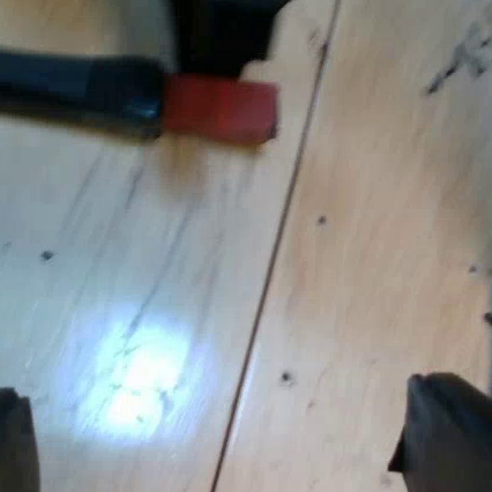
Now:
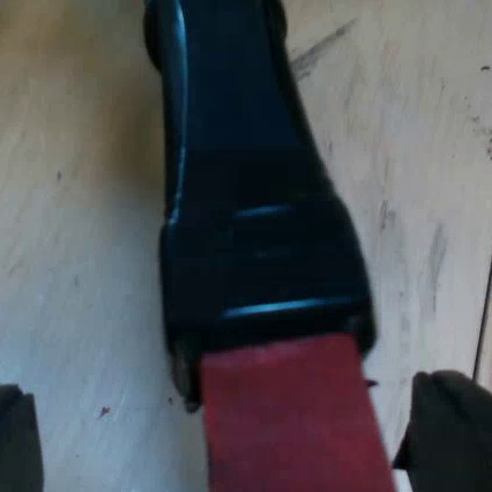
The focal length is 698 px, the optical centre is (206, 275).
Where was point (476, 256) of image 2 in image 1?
[292, 132]
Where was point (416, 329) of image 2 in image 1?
[234, 192]
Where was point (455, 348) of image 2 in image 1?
[265, 210]
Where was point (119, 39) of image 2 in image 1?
out of view
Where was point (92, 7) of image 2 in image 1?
out of view
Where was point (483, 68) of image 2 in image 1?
out of view
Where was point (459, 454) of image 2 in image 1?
on the gripper
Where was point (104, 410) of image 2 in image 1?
out of view
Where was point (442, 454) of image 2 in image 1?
on the gripper
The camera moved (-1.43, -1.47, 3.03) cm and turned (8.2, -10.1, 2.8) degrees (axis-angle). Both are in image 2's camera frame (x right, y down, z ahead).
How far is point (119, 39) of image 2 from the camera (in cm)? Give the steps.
Same point in image 1: out of view, so can't triangulate
Depth: about 31.6 cm
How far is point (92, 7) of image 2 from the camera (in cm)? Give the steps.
Same point in image 1: out of view, so can't triangulate
Depth: about 32.3 cm
